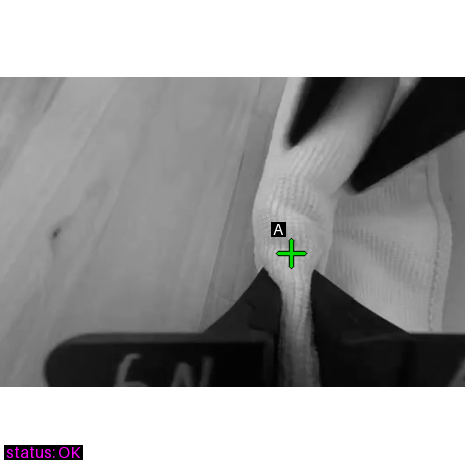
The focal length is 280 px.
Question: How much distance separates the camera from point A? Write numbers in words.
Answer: three inches

